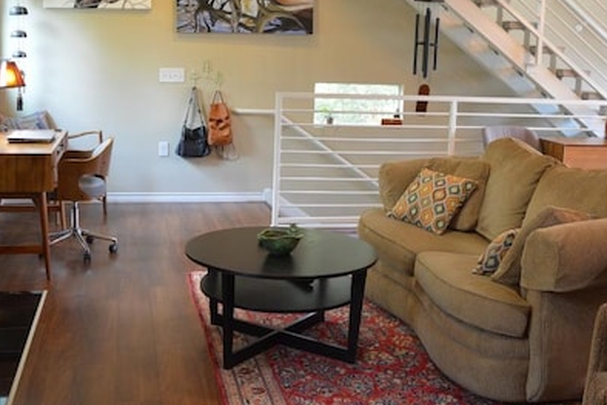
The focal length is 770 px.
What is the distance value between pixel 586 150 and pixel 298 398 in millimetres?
3633

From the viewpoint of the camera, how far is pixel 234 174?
718 cm

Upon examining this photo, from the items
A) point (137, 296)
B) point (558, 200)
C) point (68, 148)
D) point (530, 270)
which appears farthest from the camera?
point (68, 148)

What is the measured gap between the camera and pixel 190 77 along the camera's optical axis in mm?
6914

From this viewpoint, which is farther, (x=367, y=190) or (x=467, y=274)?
(x=367, y=190)

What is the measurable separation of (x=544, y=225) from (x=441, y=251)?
29.6 inches

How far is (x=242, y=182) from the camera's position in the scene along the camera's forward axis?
7210mm

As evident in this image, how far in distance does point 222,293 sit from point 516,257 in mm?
1232

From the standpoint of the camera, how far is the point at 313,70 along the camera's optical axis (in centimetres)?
711

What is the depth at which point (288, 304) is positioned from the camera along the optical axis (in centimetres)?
340

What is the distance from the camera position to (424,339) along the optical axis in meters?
3.56

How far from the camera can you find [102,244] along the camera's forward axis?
18.0 ft

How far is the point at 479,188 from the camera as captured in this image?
415 centimetres

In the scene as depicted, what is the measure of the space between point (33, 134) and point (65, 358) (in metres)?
2.04

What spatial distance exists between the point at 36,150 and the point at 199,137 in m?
2.51

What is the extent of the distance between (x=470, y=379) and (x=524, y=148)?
4.76 ft

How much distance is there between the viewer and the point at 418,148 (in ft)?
25.2

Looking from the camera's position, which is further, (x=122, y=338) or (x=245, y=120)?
(x=245, y=120)

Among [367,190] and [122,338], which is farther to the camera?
[367,190]

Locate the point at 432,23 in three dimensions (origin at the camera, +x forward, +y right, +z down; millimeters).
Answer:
(7229, 1203, -1675)

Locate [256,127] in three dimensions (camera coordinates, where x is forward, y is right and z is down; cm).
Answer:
(713, -44, -70)

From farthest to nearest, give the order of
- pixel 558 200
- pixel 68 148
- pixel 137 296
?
pixel 68 148 > pixel 137 296 > pixel 558 200

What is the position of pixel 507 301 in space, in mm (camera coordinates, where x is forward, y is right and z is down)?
(3053, 798, 386)
